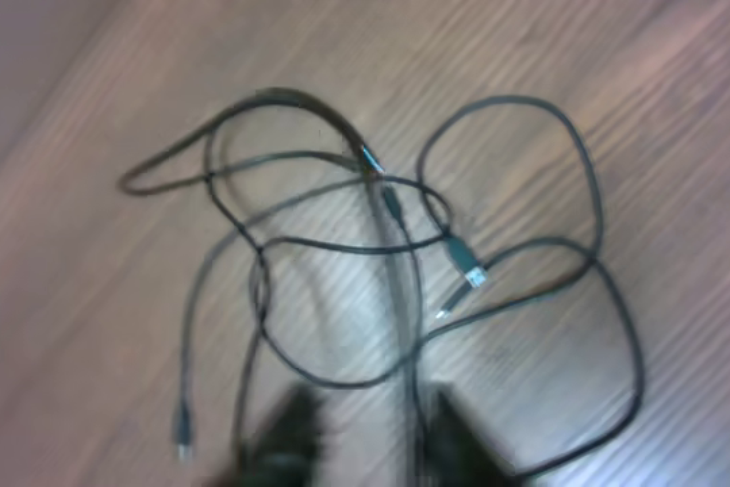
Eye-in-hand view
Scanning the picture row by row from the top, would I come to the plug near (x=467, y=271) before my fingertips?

Yes.

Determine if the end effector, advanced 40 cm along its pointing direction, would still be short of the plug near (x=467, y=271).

no

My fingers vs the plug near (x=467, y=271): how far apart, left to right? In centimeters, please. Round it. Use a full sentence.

Measured left/right from the fingertips, the plug near (x=467, y=271) sits 6 cm right.

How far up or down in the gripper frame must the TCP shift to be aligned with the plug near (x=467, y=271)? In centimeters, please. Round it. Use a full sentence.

In the gripper's frame, the vertical correction needed to align with the plug near (x=467, y=271) is 9 cm down.

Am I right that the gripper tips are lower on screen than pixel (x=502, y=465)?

No.

